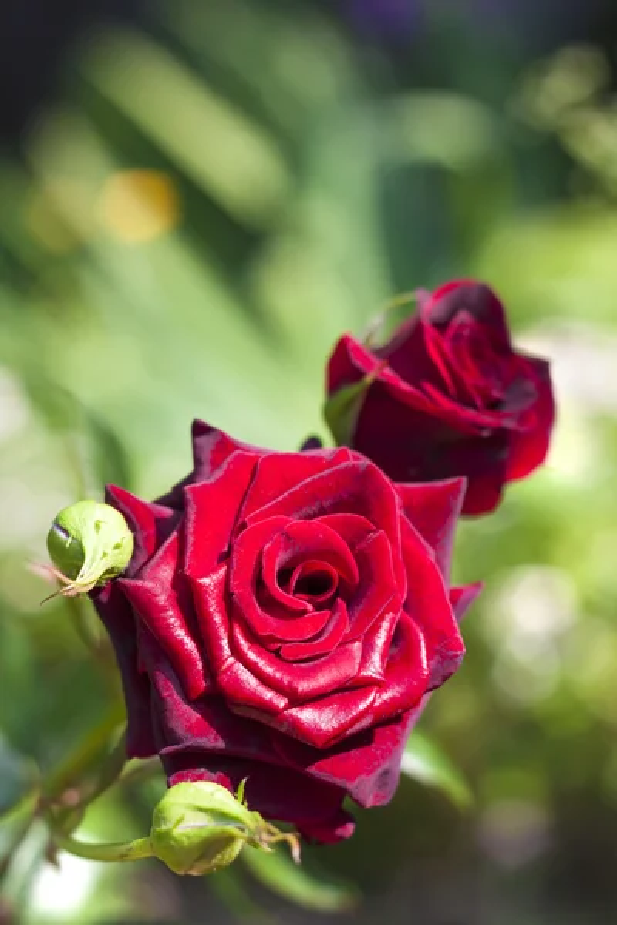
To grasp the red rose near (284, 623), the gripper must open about 80 mm.
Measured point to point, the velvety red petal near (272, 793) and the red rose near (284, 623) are 38 mm apart.
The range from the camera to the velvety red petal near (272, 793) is 381 mm.
